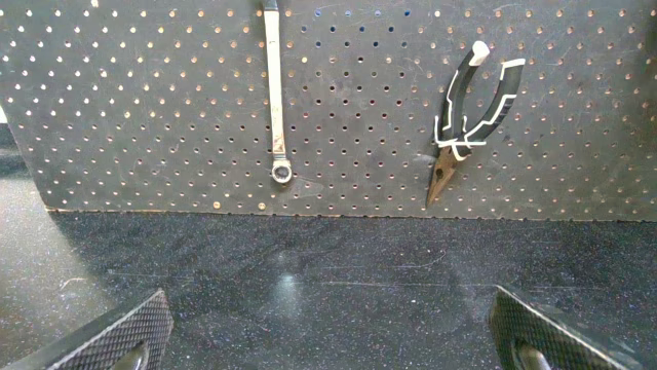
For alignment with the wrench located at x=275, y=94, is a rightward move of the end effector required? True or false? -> false
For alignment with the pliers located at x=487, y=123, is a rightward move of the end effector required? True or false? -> true
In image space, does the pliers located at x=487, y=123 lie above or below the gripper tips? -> above
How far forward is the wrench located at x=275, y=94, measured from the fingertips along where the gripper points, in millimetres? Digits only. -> 247
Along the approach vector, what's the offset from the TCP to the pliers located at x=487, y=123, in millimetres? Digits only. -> 218
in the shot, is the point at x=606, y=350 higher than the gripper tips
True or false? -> false
